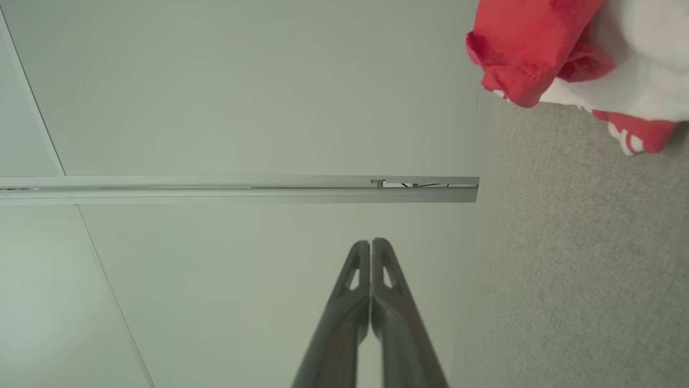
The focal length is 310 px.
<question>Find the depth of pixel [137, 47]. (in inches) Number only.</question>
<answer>27.3</answer>
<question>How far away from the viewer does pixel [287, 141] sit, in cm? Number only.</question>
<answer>72.1</answer>
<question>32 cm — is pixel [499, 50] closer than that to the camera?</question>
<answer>yes</answer>
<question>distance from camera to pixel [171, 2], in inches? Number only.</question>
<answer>25.8</answer>
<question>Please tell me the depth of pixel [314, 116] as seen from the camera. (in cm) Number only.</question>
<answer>69.5</answer>
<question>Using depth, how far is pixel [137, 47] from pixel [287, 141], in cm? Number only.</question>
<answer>36.3</answer>
